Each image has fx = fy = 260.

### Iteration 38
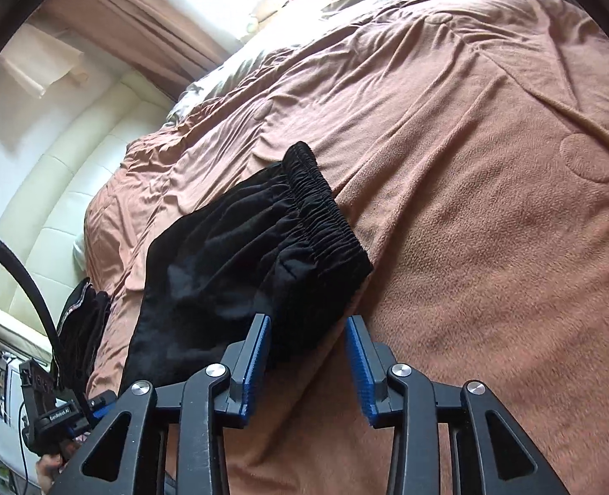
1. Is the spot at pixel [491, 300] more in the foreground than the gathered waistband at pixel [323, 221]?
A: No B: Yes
B

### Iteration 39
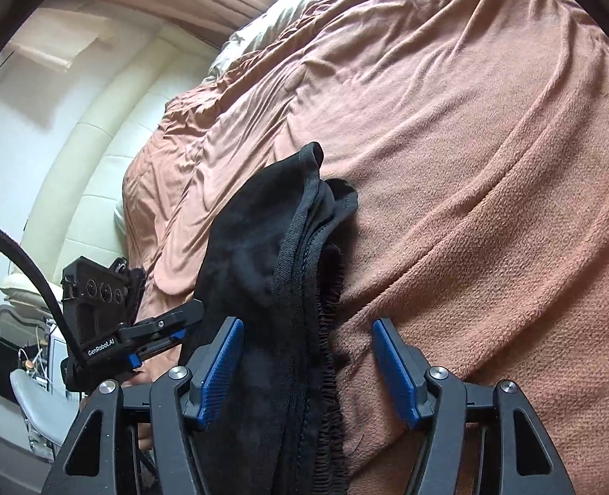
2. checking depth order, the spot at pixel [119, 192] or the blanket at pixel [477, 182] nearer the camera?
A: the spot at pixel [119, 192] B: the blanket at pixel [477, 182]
B
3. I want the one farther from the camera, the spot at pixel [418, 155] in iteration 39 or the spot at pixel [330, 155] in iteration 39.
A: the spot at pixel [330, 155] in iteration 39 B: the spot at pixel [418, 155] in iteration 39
A
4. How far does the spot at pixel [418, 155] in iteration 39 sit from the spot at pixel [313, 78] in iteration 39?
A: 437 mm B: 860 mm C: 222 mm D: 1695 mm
C
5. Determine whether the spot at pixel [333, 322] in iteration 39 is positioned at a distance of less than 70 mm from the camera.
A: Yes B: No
B
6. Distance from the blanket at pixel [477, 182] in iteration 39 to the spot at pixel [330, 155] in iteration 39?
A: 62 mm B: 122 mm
B
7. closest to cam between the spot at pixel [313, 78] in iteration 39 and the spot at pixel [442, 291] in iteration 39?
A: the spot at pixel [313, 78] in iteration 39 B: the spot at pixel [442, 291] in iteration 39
B
